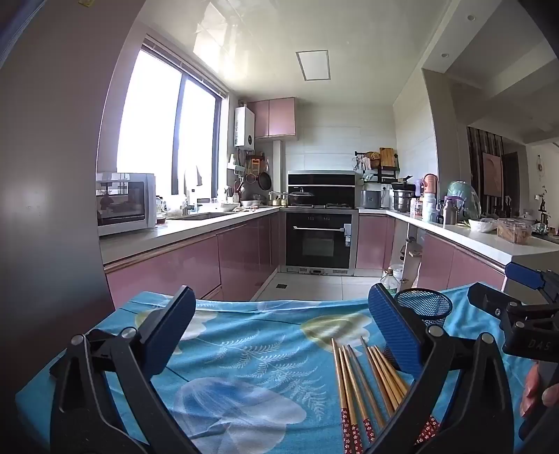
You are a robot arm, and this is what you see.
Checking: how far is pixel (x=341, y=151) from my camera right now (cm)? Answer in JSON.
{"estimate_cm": 281.6}
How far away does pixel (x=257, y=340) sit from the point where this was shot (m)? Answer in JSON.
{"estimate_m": 0.314}
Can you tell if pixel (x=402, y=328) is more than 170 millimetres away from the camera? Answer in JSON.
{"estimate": false}
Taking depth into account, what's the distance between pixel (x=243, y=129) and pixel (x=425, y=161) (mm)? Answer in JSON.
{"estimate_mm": 2124}
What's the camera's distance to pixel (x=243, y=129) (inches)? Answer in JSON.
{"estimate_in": 97.6}
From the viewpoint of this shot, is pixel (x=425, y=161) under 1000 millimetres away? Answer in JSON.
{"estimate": false}
